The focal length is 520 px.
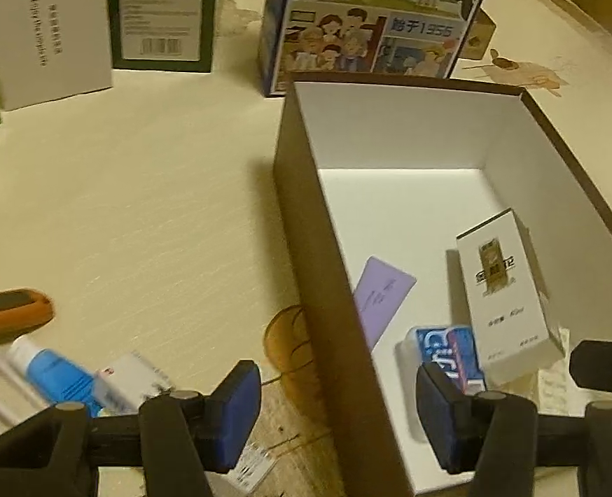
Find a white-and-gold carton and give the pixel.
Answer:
(501, 283)

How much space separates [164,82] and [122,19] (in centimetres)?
9.3

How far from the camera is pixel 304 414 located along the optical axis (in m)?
0.37

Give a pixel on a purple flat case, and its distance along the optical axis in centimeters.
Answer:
(386, 294), 43.5 centimeters

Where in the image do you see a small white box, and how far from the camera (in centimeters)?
[134, 379], 32.7 centimeters

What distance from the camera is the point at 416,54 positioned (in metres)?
0.57

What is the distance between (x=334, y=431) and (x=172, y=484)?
0.980 ft

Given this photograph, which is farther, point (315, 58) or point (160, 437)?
point (315, 58)

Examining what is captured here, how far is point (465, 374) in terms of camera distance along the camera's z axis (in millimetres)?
368

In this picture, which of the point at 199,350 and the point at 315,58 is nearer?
the point at 199,350

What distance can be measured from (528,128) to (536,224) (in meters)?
0.10

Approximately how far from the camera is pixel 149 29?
0.55 m

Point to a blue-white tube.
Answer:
(46, 367)

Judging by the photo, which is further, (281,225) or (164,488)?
(281,225)

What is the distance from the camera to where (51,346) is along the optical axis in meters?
0.36

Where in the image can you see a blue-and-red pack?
(449, 353)

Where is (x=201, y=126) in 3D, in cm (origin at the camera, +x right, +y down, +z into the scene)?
(-11.3, -13.0, 54.0)

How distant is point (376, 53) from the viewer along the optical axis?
0.56 metres

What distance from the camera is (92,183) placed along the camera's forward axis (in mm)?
468

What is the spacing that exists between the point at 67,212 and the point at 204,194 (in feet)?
0.43

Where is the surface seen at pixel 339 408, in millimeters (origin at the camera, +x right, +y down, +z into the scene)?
(22, 106, 336)

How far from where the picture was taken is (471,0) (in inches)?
20.44
